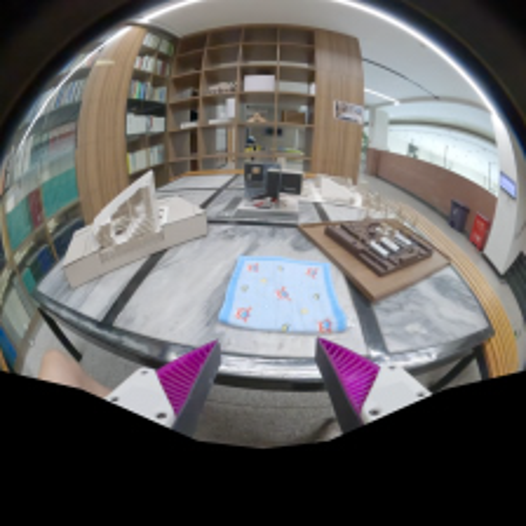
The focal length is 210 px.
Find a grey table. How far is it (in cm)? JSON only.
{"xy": [177, 294], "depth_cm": 45.7}
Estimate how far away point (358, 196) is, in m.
1.33
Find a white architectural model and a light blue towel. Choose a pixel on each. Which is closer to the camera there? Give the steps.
White architectural model: at (130, 231), depth: about 54.7 cm
Light blue towel: at (287, 294), depth: about 46.6 cm
Compare the depths: 46.6 < 54.7
Answer: light blue towel
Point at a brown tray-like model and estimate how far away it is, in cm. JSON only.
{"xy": [383, 250], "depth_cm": 58.0}
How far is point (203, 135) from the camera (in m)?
2.59
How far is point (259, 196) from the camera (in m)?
1.04
